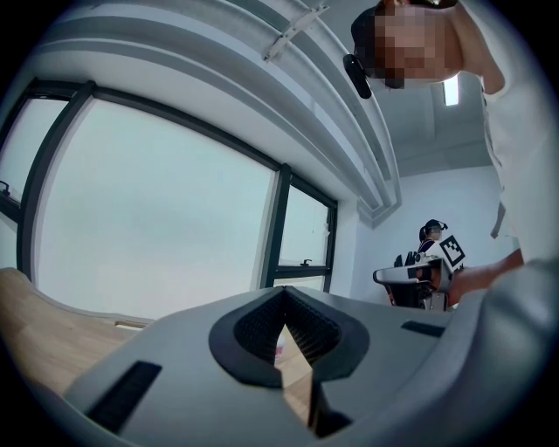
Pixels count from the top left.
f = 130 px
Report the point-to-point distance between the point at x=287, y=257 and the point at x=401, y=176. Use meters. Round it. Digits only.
2.5
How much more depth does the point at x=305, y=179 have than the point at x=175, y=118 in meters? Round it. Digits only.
0.7
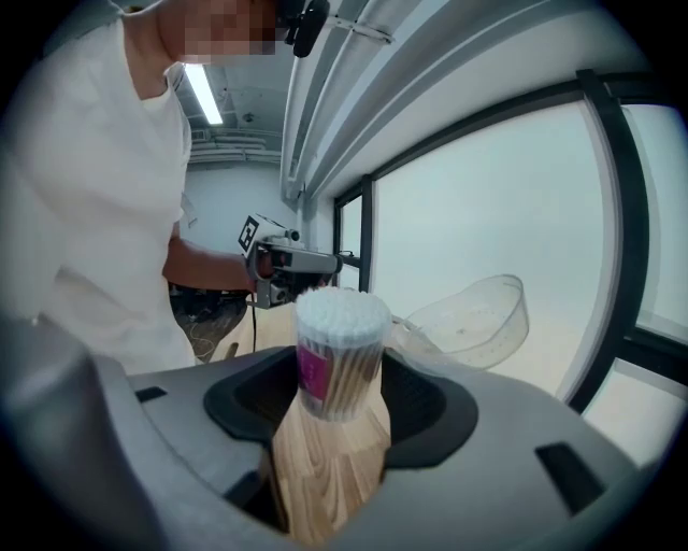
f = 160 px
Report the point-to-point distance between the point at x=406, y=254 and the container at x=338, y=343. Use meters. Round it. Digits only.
1.2
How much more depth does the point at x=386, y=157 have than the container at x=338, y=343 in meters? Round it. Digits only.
1.0
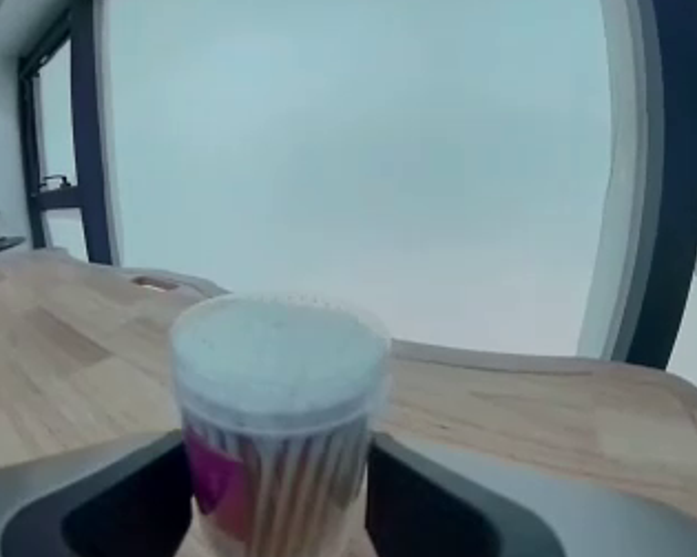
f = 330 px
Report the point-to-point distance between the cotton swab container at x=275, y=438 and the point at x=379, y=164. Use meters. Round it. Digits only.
0.7
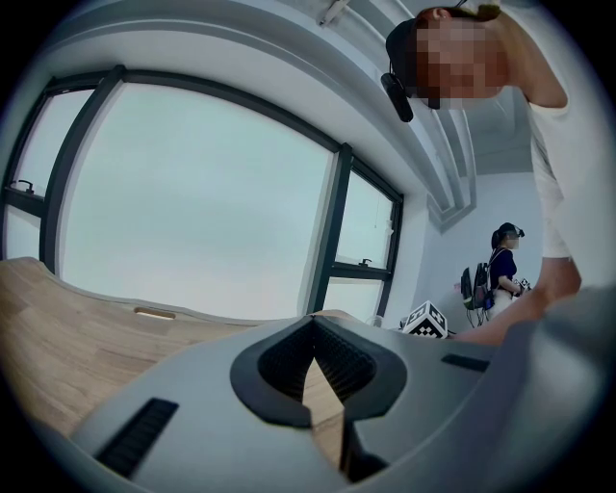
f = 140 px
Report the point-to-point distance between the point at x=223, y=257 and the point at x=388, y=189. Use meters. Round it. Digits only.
1.4
